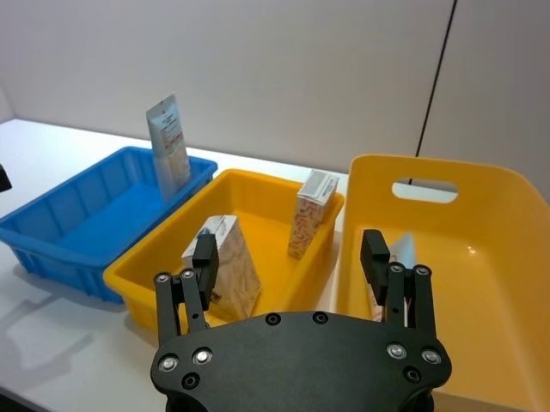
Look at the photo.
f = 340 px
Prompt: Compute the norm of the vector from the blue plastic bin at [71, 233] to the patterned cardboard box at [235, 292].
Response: 0.297 m

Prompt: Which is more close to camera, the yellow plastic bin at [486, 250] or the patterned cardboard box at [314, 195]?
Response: the patterned cardboard box

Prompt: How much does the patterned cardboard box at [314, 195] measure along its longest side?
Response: 0.115 m

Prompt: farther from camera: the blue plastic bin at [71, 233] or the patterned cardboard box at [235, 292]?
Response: the blue plastic bin

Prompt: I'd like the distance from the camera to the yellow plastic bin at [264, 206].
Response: 0.497 m

